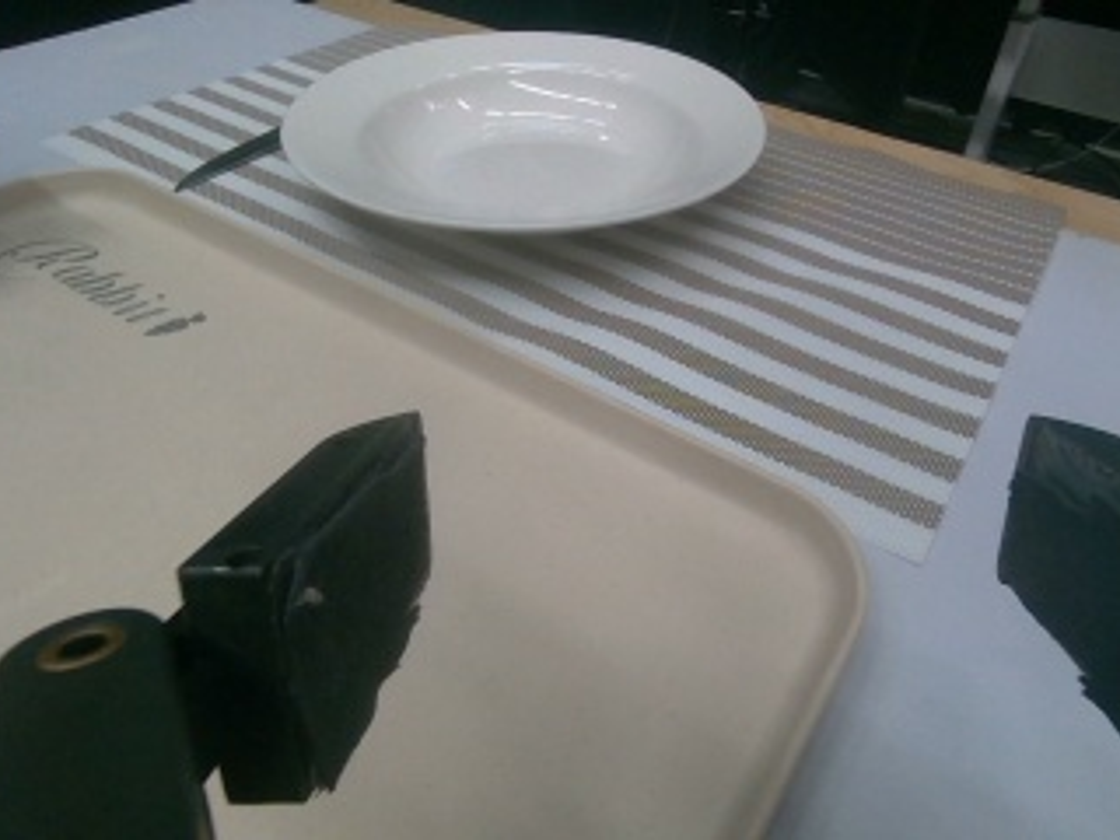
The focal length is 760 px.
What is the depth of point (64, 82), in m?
0.433
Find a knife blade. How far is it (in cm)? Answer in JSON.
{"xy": [257, 148], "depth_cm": 37.9}
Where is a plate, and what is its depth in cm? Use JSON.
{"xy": [519, 131], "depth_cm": 39.3}
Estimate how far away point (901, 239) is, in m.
0.346
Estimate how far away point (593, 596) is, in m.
0.201
